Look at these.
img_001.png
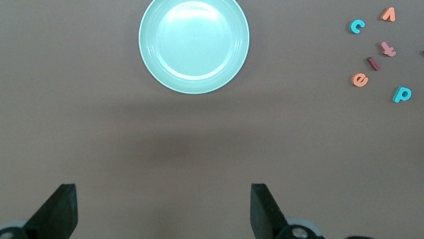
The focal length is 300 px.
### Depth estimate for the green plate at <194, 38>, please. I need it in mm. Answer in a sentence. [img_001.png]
Relative to the camera, the green plate at <194, 38> sits at a depth of 543 mm.

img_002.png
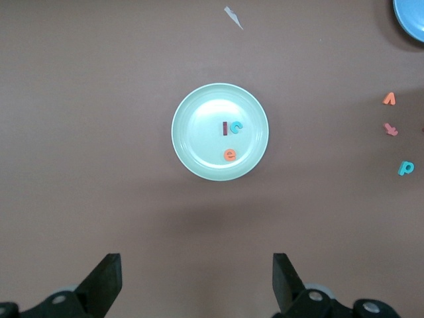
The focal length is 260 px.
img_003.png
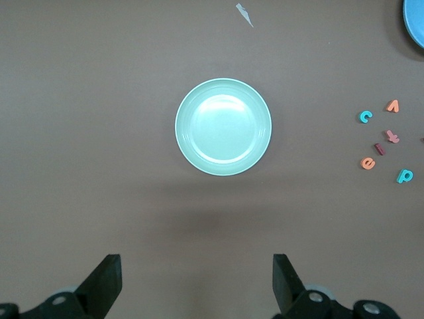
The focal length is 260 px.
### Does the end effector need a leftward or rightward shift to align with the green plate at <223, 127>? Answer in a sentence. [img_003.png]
Relative to the end effector, the green plate at <223, 127> falls on the right.

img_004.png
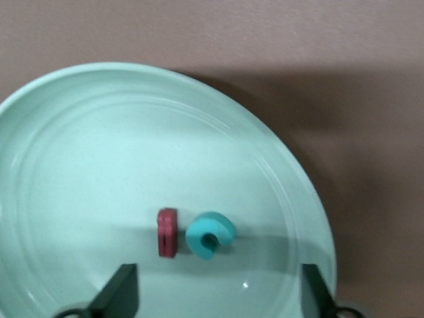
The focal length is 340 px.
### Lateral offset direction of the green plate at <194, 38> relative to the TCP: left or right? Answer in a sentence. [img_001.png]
Relative to my fingers, the green plate at <194, 38> is on my right.

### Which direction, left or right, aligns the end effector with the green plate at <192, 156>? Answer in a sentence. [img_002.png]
Relative to the gripper, the green plate at <192, 156> is on the left.

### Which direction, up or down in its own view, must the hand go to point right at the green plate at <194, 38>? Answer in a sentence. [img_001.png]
To point straight at the green plate at <194, 38>, the robot's hand shifts in its camera picture up.

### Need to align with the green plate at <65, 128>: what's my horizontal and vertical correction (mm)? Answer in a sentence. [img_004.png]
The planar move that aligns the end effector with the green plate at <65, 128> is 79 mm to the left and 72 mm up.

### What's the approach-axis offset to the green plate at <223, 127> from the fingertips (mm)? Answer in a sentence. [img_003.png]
In the gripper's forward direction, the gap from the tips to the green plate at <223, 127> measures 389 mm.

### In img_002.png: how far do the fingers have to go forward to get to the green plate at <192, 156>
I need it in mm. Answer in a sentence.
Along the tool axis, the green plate at <192, 156> sits beyond the tool tip by 380 mm.

